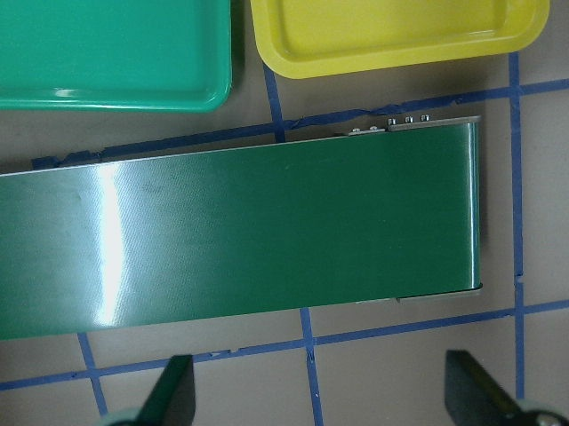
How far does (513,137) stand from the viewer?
417mm

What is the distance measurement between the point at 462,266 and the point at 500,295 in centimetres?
12.6

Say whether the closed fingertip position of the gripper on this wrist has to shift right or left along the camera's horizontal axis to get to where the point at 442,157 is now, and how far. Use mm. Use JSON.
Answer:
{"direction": "right", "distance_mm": 120}

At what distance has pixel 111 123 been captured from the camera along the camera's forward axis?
1.329 feet

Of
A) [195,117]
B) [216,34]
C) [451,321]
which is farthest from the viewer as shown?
[451,321]

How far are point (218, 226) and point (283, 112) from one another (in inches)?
5.25

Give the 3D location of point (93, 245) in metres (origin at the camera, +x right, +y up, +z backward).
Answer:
(-0.168, -0.028, -0.361)

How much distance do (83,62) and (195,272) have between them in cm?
22.7

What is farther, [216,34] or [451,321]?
[451,321]

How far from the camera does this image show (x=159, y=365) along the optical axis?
1.525 feet

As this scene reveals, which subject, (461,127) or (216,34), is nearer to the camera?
(461,127)

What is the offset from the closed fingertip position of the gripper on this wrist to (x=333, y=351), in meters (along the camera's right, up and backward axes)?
(0.042, -0.099, -0.306)

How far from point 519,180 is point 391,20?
0.209m

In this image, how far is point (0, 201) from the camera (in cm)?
35.0

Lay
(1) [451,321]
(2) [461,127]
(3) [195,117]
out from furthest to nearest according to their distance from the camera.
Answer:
1. (1) [451,321]
2. (3) [195,117]
3. (2) [461,127]

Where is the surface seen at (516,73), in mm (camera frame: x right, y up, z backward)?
(225, 137, -403)

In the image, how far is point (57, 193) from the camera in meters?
0.350

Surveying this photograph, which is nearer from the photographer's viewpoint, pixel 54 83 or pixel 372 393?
pixel 54 83

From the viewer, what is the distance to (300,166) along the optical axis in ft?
1.142

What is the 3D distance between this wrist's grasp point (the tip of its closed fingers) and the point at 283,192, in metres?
0.208

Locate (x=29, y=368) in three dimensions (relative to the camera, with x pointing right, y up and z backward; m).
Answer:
(-0.289, -0.176, -0.463)

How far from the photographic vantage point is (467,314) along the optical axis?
0.461 meters

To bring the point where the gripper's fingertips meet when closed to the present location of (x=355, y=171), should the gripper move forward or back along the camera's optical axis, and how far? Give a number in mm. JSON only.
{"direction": "forward", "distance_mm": 190}

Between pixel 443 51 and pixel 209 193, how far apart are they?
243mm

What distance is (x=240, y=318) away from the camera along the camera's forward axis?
1.489 ft

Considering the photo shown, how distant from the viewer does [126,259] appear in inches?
14.33

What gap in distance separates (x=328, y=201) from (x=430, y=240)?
0.320 ft
